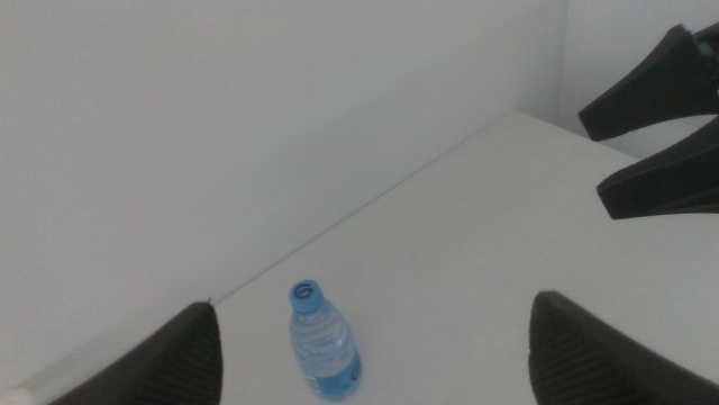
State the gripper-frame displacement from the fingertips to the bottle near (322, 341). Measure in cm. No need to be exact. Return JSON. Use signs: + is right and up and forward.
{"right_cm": -4, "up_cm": -25, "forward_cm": 34}
